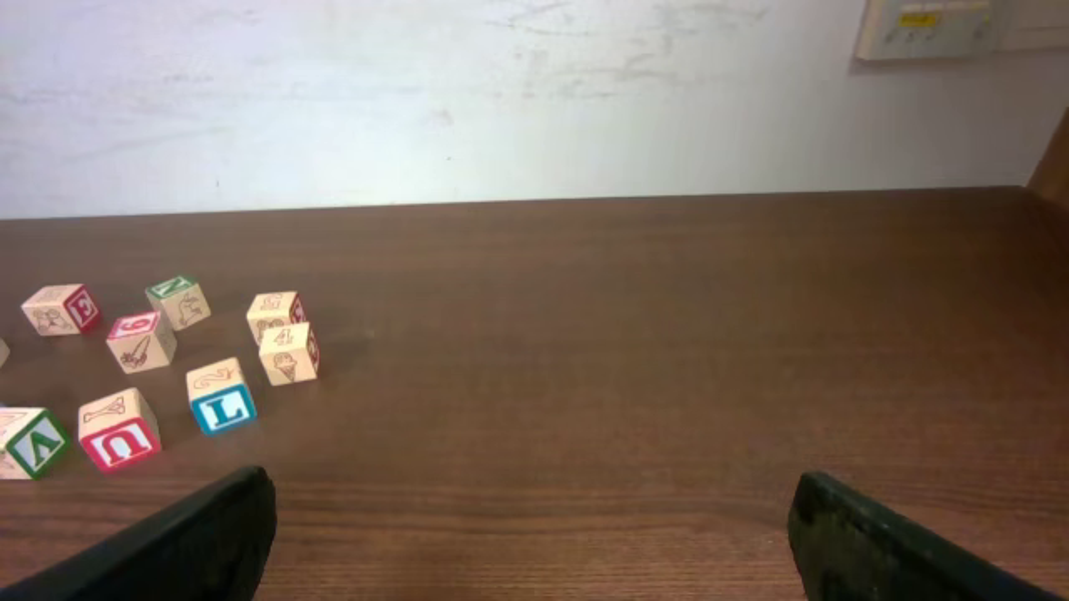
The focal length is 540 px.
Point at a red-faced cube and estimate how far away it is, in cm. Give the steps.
Position in the image: (60, 309)
Edge pixels: (59, 287), (62, 335)
Size in pixels = sqrt((62 - 59)^2 + (335 - 287)^2) = 48 px
True size ≈ 3.8 cm
Distance = focal length * true size / size in pixels = 540 * 3.8 / 48 = 42.8 cm
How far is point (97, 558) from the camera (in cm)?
6.2
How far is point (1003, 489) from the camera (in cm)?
28.7
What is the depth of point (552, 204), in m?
0.62
